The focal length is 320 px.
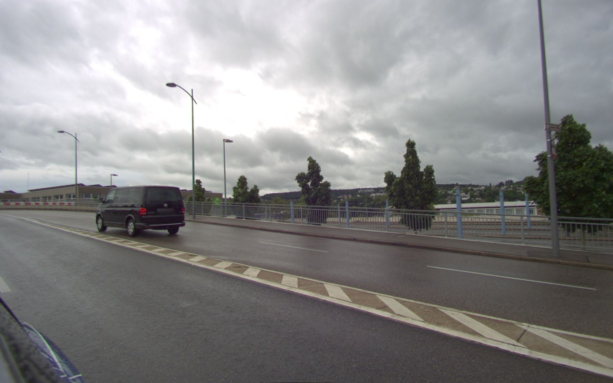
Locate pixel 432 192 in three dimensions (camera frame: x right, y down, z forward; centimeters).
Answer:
(577, 10, 1403)

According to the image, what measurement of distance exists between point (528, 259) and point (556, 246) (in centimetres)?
237

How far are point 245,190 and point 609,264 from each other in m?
18.2

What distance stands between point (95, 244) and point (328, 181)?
37.4 ft

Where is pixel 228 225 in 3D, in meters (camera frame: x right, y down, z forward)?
(-4.05, 1.90, 17.66)

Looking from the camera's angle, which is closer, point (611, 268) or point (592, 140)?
point (611, 268)

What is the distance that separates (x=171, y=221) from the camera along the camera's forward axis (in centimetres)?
1134

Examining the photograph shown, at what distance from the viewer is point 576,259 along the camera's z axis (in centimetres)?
852

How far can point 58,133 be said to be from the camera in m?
35.7

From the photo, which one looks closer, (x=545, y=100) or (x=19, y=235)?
(x=545, y=100)

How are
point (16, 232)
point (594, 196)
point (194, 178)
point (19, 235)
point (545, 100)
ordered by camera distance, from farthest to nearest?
1. point (194, 178)
2. point (16, 232)
3. point (19, 235)
4. point (594, 196)
5. point (545, 100)

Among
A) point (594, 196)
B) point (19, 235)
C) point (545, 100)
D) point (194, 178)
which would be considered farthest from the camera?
point (194, 178)

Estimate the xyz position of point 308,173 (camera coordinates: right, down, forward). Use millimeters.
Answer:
(382, -931, 17802)

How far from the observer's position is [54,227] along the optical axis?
15992 millimetres

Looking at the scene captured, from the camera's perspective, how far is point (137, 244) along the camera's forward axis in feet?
32.9

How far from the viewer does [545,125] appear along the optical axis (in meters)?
9.09

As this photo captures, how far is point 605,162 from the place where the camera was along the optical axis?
992 cm

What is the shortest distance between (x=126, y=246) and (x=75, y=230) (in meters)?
7.37

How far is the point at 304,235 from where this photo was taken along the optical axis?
13975mm

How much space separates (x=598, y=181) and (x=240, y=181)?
18.4 m

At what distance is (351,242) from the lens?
39.2 ft

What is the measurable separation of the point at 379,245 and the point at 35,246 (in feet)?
35.5

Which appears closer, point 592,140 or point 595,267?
point 595,267
